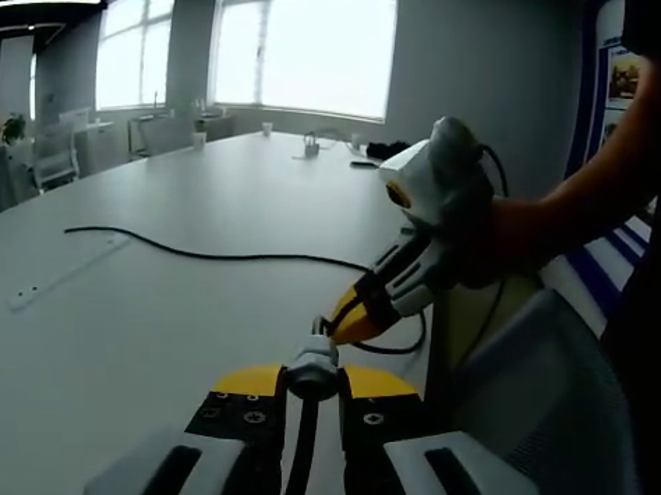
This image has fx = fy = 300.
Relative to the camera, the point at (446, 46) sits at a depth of 1.8 m.
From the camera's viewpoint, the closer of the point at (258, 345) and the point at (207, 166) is the point at (258, 345).
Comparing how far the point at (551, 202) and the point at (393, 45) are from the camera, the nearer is the point at (551, 202).
